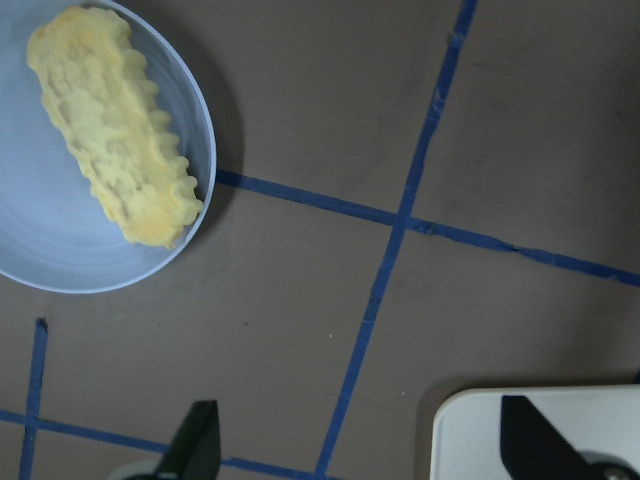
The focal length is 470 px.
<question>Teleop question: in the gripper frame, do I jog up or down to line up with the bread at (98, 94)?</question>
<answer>Up.</answer>
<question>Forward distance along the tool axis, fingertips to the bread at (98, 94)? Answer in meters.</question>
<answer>0.126 meters.</answer>
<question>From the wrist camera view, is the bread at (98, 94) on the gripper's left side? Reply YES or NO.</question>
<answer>YES.</answer>
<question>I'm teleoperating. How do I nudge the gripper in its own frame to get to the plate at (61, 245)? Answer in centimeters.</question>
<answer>20.2 centimeters to the left; 3.4 centimeters up; 18.3 centimeters forward.</answer>
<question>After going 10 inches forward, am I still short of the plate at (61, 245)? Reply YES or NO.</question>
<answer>NO.</answer>
